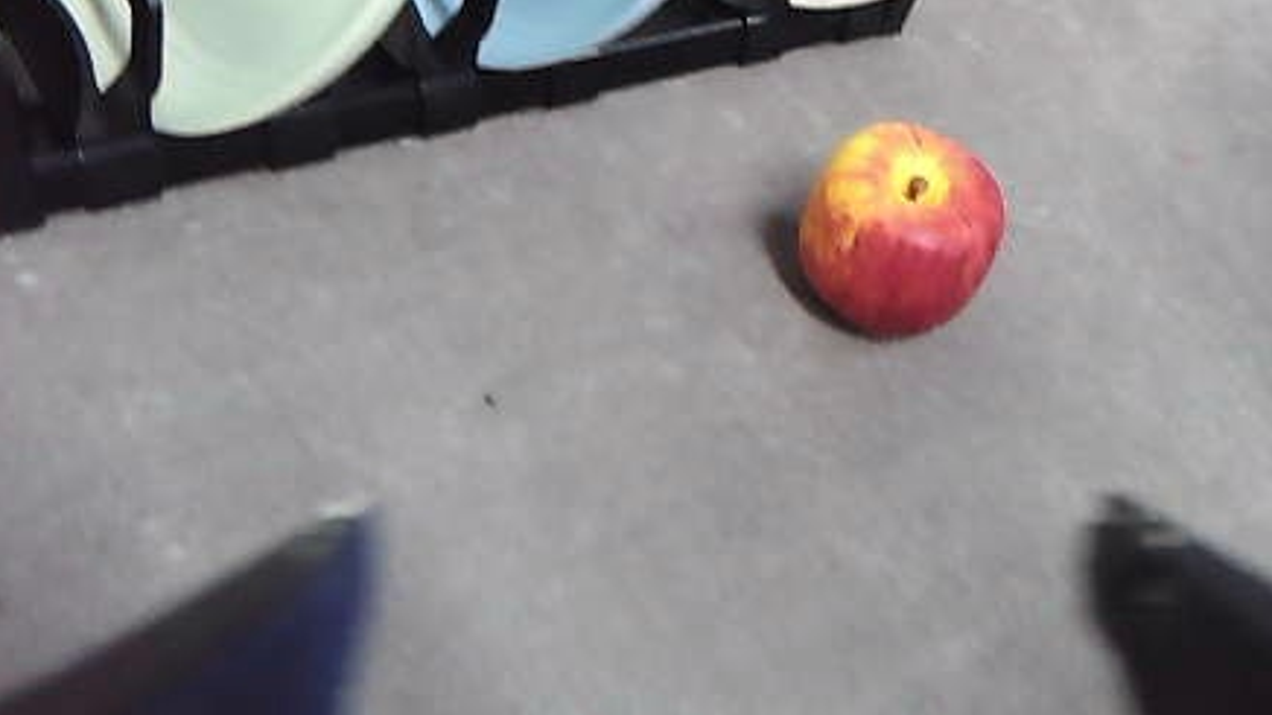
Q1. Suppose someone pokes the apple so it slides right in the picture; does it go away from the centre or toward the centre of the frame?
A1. Away from the centre.

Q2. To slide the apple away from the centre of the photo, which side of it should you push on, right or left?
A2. Left.

